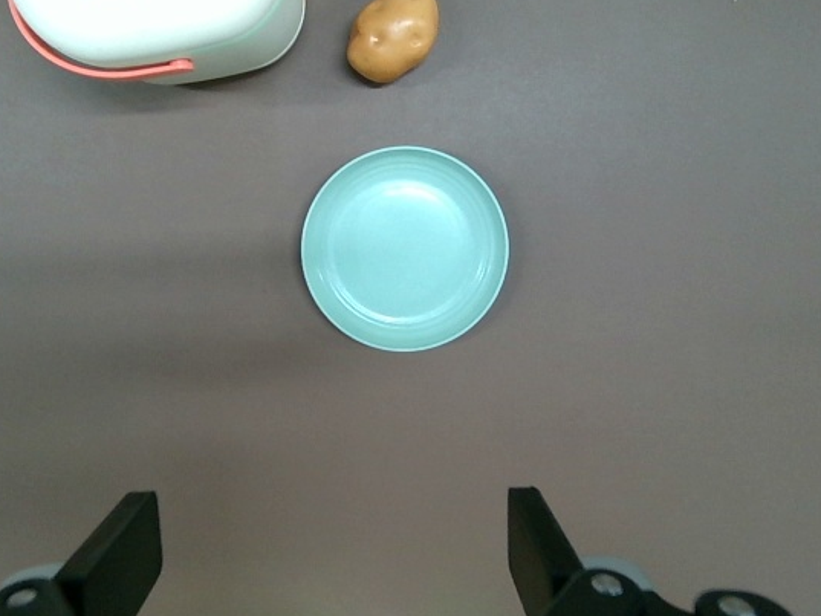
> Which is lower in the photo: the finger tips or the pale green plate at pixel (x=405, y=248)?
The finger tips are lower in the photo.
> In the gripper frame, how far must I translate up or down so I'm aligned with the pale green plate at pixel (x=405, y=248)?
1.2 in up in the tool frame.
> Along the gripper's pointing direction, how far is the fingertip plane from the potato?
14.7 in.
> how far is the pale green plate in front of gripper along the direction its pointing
16.8 in along the approach axis.
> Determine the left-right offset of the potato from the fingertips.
It comes to 0.9 in right.
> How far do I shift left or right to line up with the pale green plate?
That's 1.4 in right.
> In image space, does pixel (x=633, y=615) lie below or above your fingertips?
In the photo, pixel (x=633, y=615) is below the fingertips.
